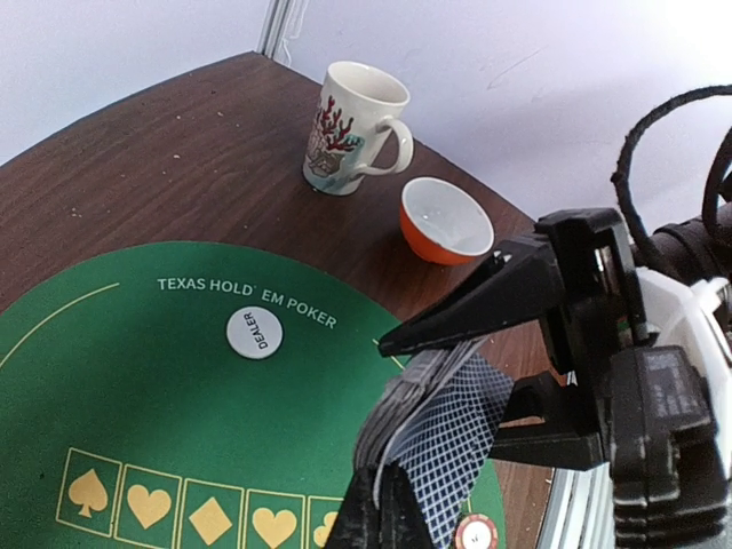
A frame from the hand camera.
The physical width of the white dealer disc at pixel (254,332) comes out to 0.048m.
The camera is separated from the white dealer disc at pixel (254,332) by 0.308m.
